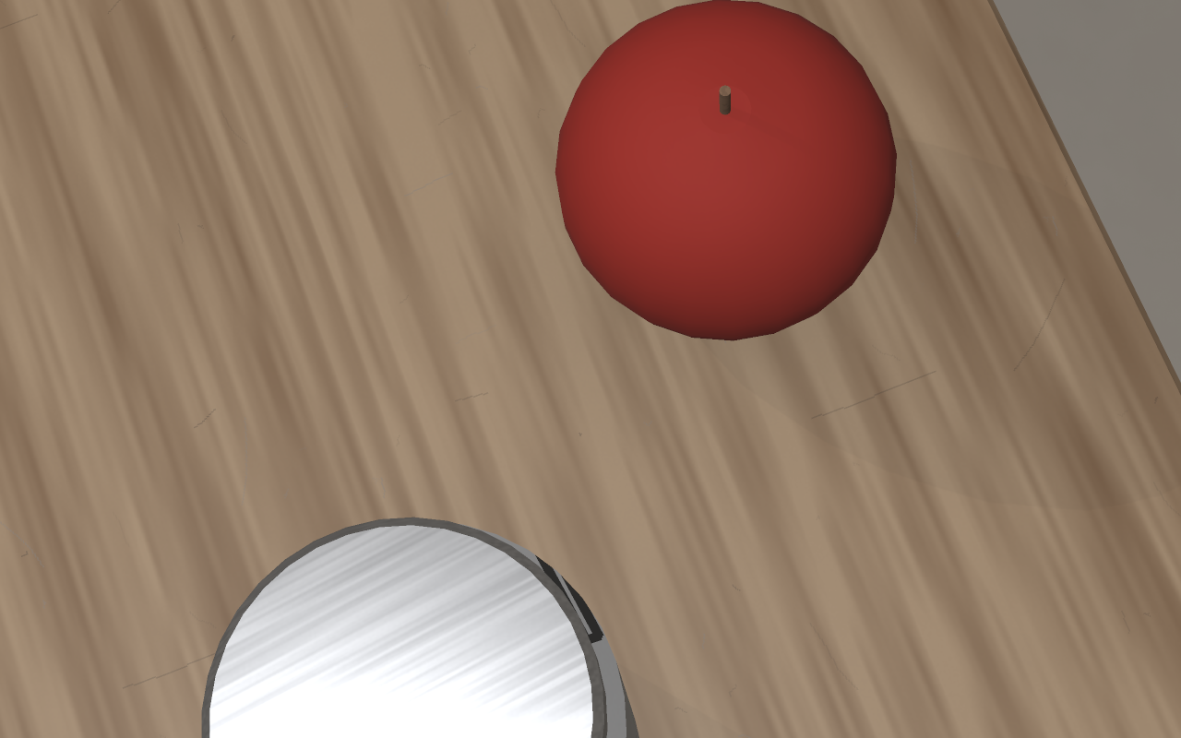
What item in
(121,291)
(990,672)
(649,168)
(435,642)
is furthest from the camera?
(121,291)

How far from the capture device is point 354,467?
53.6 centimetres

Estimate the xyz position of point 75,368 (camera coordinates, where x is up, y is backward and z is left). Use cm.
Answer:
(0.0, -54.8, 13.0)

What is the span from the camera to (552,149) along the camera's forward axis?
0.557 meters

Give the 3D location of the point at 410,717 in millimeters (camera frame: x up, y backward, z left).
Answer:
(-64, -401, 33)

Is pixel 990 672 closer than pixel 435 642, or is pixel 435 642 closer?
pixel 435 642

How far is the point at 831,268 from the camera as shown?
1.610ft

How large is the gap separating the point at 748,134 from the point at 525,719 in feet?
0.480

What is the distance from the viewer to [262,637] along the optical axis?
0.407 metres

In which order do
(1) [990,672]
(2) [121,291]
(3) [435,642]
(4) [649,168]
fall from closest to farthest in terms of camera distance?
(3) [435,642], (4) [649,168], (1) [990,672], (2) [121,291]

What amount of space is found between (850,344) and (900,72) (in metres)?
0.074

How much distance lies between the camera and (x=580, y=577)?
52.5 cm

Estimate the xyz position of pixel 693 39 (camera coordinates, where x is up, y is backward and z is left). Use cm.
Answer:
(7.4, -48.7, -2.3)

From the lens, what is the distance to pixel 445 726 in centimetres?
40.0

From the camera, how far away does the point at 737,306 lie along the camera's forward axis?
49.0cm

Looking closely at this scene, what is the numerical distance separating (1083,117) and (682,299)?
982mm

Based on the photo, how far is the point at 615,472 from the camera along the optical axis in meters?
0.532

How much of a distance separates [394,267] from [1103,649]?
0.197 metres

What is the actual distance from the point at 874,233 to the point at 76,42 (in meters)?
0.222

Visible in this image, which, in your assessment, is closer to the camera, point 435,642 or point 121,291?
point 435,642

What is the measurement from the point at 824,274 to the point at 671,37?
0.209ft

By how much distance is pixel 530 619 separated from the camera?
40.5 centimetres
